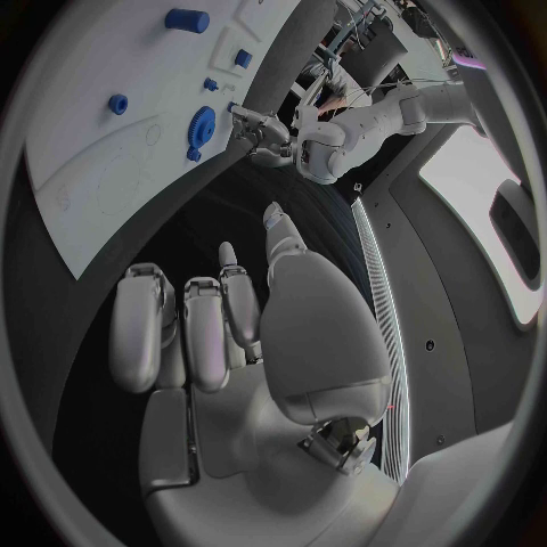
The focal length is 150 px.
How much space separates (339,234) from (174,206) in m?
1.683

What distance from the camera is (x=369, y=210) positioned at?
2.184 meters

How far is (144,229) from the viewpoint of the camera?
0.214m

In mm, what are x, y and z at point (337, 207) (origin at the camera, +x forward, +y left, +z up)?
(2114, -1039, 796)

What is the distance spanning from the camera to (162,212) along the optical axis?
0.817 feet

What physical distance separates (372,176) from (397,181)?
673mm

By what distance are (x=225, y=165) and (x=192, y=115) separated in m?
0.295

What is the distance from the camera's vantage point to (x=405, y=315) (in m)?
1.032

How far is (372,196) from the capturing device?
2.264m

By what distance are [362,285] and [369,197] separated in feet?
5.673

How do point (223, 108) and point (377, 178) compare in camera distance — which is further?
point (377, 178)

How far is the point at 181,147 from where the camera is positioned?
18.9 centimetres

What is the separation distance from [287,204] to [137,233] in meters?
1.175

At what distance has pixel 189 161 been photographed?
0.764ft

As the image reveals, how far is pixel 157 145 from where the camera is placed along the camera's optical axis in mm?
139

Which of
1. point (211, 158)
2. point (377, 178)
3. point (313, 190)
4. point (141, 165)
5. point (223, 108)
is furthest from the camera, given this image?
point (377, 178)

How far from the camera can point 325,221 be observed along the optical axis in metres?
1.552

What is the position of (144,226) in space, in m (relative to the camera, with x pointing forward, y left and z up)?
(0.209, 0.217, 0.066)

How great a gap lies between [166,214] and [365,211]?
9.426 feet

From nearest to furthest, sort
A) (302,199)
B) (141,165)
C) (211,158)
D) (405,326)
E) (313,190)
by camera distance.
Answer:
(141,165) → (211,158) → (405,326) → (302,199) → (313,190)

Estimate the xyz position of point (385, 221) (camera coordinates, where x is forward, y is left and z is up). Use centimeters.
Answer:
(173.8, -162.5, 58.0)

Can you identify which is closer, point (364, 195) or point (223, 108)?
point (223, 108)

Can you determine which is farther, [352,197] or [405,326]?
[352,197]
